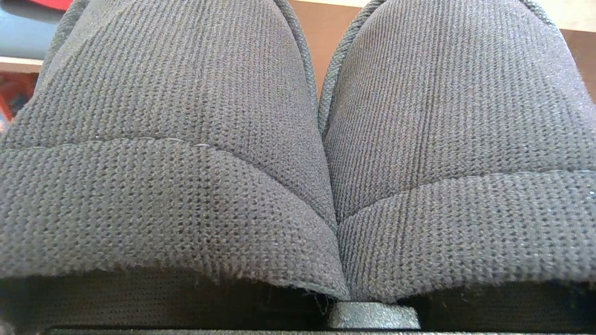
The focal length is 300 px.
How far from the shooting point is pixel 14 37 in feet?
1.986

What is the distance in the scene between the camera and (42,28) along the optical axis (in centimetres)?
60.0

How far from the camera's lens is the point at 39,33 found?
0.605 m
